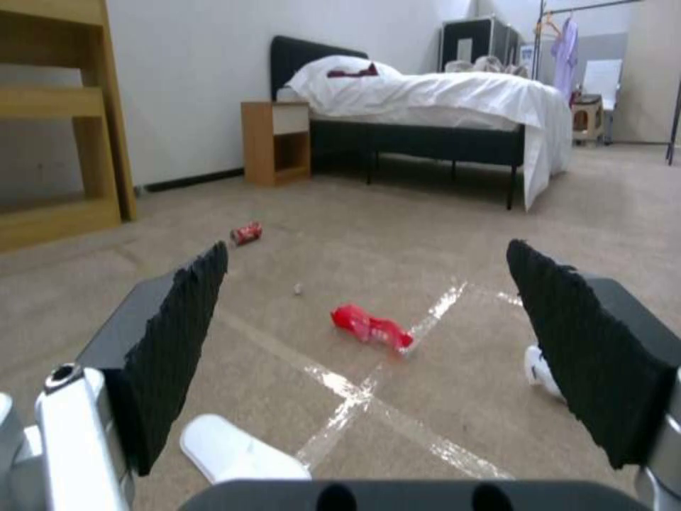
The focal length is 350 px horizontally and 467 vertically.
Question: Determine whether the red wrapper @ <370, 328> is positioned at a distance of less than 6.4ft from the camera.
Answer: yes

Question: Estimate the distance from the camera to pixel <170, 162>. Give it in feet. Roughly is fine. Leave out the unit.
Answer: 8

Question: Depth-wise, which is further back, pixel <159, 177> or pixel <40, 130>?
Answer: pixel <159, 177>

Question: Quick one: depth of pixel <476, 232>? Give it in feet. Roughly is fine. Leave out the unit.
Answer: 5

Question: Which lies at the greater depth: pixel <403, 199> or pixel <45, 29>?
Answer: pixel <403, 199>

Question: distance pixel <45, 29> and the red wrapper @ <370, 328>
Give it in feet. Roughly is fine. Leave out the unit.
Answer: 6

